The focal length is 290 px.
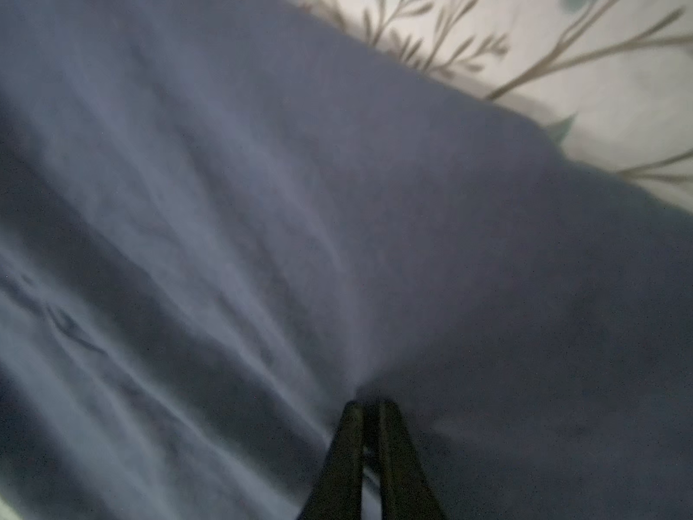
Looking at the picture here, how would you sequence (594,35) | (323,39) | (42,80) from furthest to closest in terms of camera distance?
1. (42,80)
2. (323,39)
3. (594,35)

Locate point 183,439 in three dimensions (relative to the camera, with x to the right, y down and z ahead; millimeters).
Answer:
(-60, 63, 116)

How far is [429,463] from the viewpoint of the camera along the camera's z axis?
0.311 feet

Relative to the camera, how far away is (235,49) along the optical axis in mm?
92

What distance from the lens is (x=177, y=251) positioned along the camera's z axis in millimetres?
106

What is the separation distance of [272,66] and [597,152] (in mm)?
95

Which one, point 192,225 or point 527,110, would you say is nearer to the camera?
point 527,110

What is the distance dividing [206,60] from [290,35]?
0.092ft

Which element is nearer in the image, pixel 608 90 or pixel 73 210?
pixel 608 90

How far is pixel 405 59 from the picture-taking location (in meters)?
0.08

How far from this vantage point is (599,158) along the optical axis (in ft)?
0.23

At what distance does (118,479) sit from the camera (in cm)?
13.0

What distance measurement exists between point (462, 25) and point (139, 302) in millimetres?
137

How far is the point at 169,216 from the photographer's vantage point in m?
0.10

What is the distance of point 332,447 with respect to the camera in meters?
0.07

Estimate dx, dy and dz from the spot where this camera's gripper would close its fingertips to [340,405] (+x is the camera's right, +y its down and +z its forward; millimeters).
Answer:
(-9, -1, 8)

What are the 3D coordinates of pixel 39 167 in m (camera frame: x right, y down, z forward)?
(-0.119, -0.034, 0.123)

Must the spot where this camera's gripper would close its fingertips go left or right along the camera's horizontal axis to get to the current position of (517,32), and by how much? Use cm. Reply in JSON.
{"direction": "right", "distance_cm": 3.8}

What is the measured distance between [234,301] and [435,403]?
75 millimetres

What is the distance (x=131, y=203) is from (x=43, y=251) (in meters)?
0.04

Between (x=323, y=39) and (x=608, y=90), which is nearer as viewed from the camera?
(x=608, y=90)

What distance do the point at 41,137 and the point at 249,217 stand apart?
94mm

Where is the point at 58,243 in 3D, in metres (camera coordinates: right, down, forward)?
(-0.109, -0.006, 0.121)

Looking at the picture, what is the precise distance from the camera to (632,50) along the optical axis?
0.209 ft

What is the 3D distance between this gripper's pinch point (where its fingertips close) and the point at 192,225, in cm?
8.4

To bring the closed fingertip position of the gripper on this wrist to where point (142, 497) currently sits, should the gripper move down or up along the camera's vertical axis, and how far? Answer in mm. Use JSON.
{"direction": "down", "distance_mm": 40}

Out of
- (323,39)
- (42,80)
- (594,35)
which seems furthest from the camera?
(42,80)
